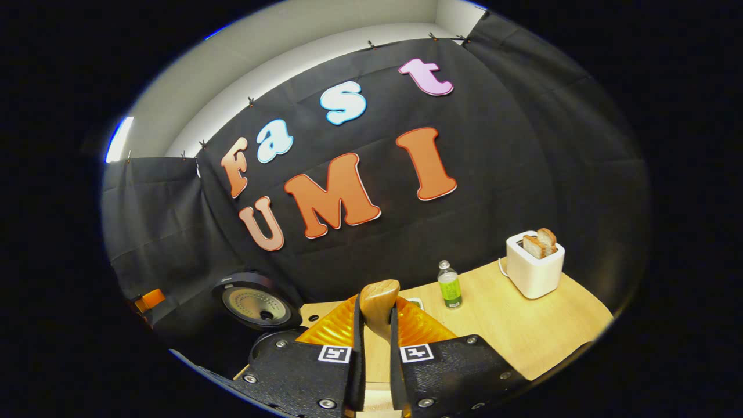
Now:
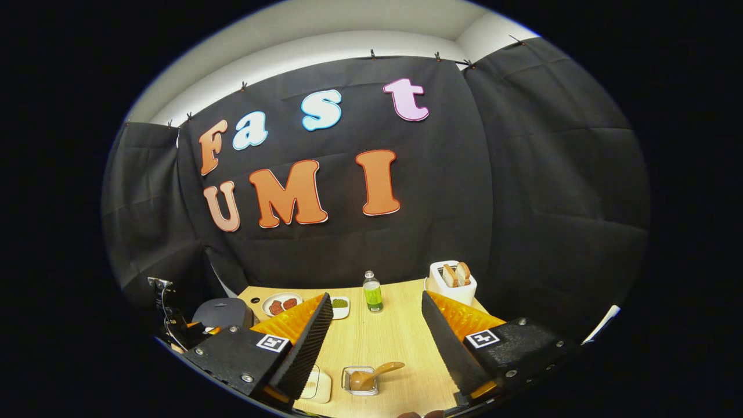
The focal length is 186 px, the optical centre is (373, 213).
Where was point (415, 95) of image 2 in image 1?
[433, 71]
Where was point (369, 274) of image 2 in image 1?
[444, 264]
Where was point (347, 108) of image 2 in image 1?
[370, 95]
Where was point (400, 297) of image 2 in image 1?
[478, 285]
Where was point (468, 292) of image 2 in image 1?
[558, 260]
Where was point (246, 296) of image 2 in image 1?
[303, 314]
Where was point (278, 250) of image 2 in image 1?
[332, 258]
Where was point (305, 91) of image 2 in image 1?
[319, 89]
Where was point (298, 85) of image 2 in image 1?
[309, 85]
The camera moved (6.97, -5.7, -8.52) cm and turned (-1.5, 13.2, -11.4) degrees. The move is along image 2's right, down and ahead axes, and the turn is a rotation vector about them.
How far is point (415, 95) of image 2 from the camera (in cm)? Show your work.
In image 1: (433, 71)
Lens distortion: too large to triangulate
Depth ≈ 70.7 cm
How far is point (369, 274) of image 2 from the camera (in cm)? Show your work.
In image 1: (444, 264)
Lens distortion: too large to triangulate
Depth ≈ 62.3 cm
